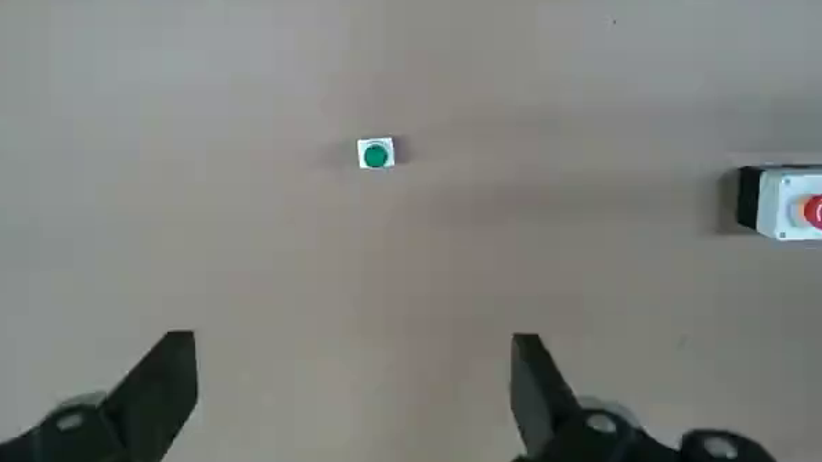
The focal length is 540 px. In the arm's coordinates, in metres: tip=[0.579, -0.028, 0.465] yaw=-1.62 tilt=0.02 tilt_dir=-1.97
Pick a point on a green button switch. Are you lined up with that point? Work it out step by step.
Green button switch: pixel (374, 152)
Spot straight below the gripper: (375, 165)
Gap right in the picture ~ -0.002 m
Gap up in the picture ~ 0.012 m
Picture right, in the arm's axes = (cos(yaw), sin(yaw)) = (cos(-1.62), sin(-1.62)) = (-0.049, -0.999)
Picture up, in the arm's axes = (-sin(yaw), cos(yaw)) = (0.999, -0.049)
Move = gap right * picture right + gap up * picture up = -0.002 * (-0.049, -0.999) + 0.012 * (0.999, -0.049) = (0.012, 0.001) m
Goal = tip + move = (0.579, -0.028) + (0.012, 0.001) = (0.591, -0.027) m
Distance to move = sqrt(0.012**2 + 0.001**2) = 0.012 m
Lined up (within 0.02 m)? 0.012 < 0.02, so yes
